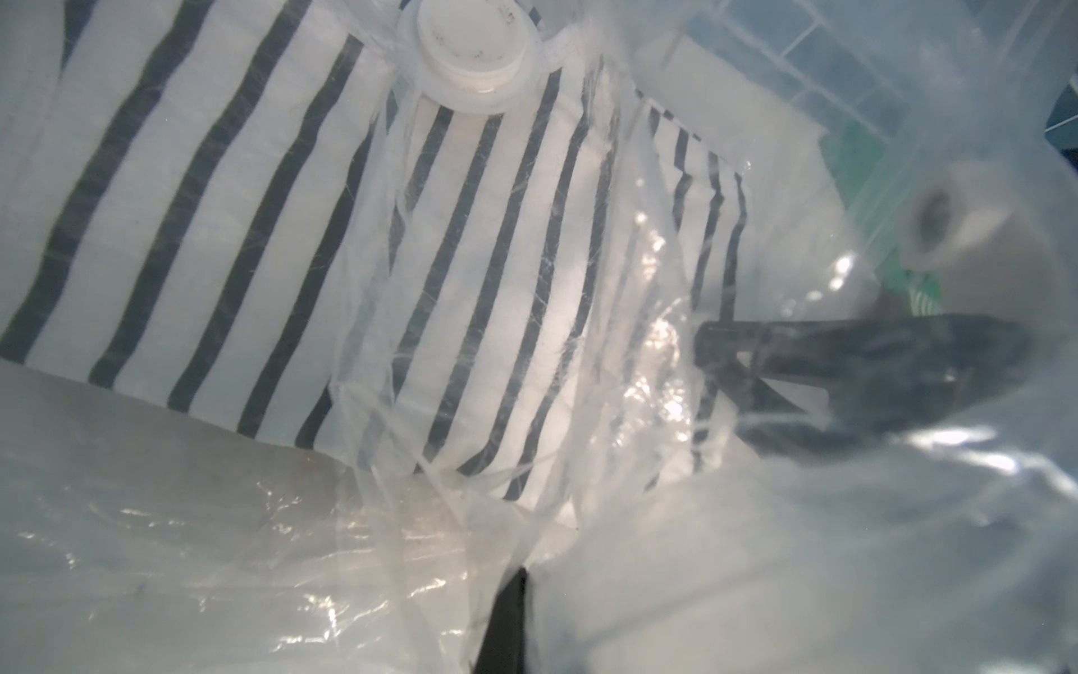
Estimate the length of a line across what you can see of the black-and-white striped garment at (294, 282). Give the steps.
Real span ≈ 16.1 cm
Endpoints: (259, 439), (352, 35)
Apparent span = √((352 - 259)² + (439 - 35)²) = 415 px
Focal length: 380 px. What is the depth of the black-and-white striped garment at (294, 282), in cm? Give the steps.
Depth = focal length · real span / apparent span = 380 · 16.1 / 415 = 14.7 cm
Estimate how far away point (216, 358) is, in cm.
13.7
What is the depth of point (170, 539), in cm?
12.7
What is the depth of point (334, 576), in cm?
14.6
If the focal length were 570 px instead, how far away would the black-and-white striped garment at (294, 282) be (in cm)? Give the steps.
Depth = focal length · real span / apparent span = 570 · 16.1 / 415 = 22.1 cm
